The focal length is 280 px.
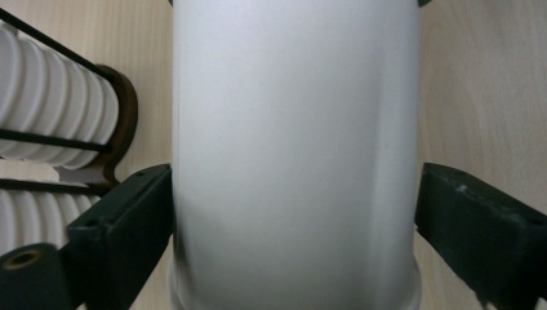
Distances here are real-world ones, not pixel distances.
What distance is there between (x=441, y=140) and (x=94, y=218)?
6.75 inches

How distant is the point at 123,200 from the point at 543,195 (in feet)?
0.622

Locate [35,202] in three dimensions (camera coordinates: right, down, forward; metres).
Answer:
(-0.148, 0.029, 0.173)

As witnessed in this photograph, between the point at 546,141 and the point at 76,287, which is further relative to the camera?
the point at 546,141

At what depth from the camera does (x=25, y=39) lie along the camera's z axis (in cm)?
19.0

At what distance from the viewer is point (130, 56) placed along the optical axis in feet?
0.855

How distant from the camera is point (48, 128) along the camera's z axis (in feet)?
0.616

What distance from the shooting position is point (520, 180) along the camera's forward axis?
14.6cm

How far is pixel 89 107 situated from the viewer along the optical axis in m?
0.211

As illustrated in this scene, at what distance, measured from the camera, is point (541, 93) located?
0.490ft

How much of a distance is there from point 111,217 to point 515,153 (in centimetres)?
18.8

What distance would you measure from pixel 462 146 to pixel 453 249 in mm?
110

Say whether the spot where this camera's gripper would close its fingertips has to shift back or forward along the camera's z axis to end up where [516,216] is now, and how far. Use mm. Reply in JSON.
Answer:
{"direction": "back", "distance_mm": 57}

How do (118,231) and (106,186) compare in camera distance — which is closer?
(118,231)

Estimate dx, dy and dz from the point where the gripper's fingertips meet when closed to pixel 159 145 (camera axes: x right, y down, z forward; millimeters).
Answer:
(-104, -16, 117)

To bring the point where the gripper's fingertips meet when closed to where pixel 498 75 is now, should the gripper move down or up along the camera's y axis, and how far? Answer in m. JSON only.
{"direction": "up", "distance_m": 0.053}

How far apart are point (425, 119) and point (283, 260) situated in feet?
0.460

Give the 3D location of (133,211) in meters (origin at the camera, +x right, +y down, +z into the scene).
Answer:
(-0.034, 0.013, 0.067)

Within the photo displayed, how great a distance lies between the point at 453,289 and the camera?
147mm

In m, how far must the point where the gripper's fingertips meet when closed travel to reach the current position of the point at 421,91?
0.108

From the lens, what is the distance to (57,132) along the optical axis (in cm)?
19.3

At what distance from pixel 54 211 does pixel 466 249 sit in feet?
0.723

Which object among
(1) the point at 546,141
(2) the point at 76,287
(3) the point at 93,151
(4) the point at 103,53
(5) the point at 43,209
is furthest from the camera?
(4) the point at 103,53

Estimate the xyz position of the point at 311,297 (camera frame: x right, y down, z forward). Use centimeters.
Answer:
(1.0, 3.6, 7.1)

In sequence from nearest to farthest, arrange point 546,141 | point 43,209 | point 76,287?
point 76,287 → point 546,141 → point 43,209

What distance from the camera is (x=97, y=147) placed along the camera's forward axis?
0.219 m

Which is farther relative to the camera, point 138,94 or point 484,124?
point 138,94
